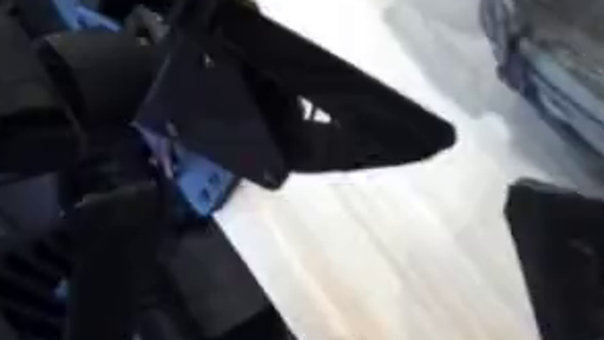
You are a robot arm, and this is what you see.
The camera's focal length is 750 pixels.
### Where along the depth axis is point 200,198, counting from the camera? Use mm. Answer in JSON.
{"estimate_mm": 476}

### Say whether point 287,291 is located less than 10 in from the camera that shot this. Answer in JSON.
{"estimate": false}

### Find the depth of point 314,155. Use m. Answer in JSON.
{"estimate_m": 0.245}

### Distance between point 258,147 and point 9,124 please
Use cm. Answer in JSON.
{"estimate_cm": 19.0}

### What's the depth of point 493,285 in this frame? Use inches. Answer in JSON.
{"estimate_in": 13.7}

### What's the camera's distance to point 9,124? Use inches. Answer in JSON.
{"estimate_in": 14.9}

